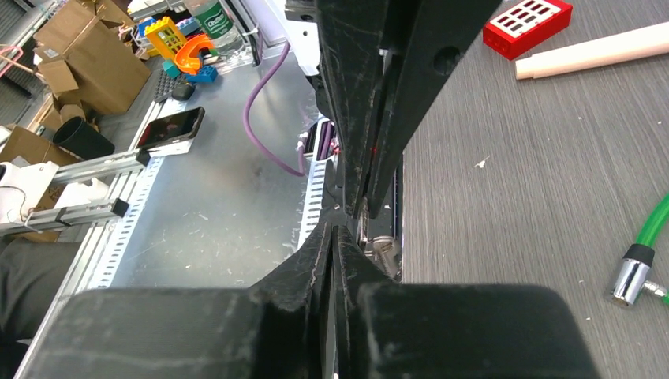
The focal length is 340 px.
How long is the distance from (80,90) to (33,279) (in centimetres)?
250.0

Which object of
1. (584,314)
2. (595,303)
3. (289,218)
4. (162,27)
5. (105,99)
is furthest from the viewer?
(105,99)

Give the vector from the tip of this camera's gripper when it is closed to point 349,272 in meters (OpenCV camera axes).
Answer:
(0.007, 0.004, -0.060)

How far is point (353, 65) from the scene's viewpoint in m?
0.104

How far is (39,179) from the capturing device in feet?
2.450

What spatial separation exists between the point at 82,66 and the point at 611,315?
10.049 ft

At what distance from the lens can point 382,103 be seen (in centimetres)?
12.0

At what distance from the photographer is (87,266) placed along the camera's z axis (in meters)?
0.606

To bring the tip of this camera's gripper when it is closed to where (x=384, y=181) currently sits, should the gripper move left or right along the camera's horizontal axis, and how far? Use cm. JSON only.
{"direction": "right", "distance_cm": 2.2}

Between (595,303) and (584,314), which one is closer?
(584,314)

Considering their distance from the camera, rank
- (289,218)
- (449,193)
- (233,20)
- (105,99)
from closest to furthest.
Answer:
(449,193) < (289,218) < (233,20) < (105,99)

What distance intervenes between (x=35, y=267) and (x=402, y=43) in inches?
32.97

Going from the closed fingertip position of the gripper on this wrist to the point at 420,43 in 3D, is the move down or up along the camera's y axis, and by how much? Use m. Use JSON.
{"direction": "up", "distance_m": 0.059}

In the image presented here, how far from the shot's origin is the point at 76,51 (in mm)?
2337

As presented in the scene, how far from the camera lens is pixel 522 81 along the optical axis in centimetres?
46.9

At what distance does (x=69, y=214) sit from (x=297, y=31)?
608 millimetres

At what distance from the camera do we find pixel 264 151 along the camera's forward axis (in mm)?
560

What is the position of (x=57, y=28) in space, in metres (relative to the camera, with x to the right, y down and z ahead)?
(-1.906, -1.107, 2.312)

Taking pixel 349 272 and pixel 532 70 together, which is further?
pixel 532 70

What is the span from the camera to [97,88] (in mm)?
2499

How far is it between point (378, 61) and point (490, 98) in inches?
17.04

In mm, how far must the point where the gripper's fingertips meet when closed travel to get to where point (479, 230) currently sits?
291

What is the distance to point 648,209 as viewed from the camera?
33.7 centimetres

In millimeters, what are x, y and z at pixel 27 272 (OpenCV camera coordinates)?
(-594, 156, 648)

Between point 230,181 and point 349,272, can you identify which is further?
point 230,181

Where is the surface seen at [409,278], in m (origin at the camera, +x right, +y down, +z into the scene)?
(0.084, 0.100, 0.389)
